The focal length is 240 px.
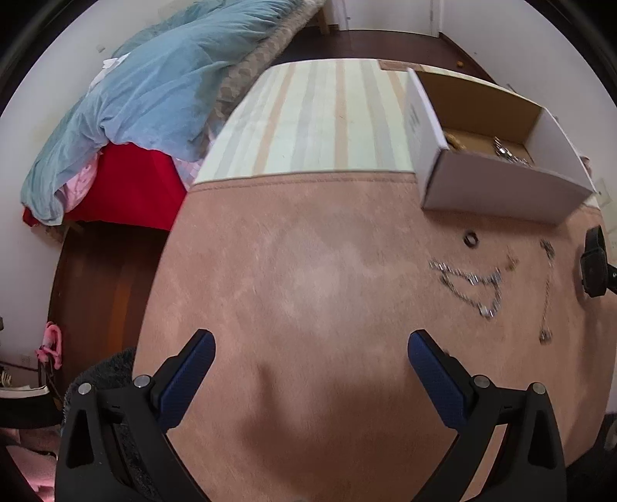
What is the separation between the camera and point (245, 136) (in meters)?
0.247

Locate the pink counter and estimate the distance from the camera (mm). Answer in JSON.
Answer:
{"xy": [309, 270], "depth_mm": 176}

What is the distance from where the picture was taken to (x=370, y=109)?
230mm

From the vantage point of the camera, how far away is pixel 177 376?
0.233ft

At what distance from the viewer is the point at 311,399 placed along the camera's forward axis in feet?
0.472

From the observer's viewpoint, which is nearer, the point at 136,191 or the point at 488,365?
the point at 488,365

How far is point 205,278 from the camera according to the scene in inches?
7.46

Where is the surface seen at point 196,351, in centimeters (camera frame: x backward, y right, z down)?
(-8.9, -4.9, 3.9)

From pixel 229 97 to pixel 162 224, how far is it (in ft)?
1.172

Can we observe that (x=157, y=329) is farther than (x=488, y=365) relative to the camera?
Yes

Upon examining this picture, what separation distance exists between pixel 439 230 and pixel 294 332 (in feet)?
0.449

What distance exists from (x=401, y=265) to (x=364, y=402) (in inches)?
3.97

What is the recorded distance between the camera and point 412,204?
0.180 meters

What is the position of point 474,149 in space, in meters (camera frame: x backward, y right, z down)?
(-0.186, 0.175, -0.119)

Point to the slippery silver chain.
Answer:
(469, 282)

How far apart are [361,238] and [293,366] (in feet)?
0.350

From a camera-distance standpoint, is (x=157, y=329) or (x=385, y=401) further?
(x=157, y=329)

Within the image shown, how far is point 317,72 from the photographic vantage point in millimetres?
284

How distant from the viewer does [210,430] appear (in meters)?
0.144
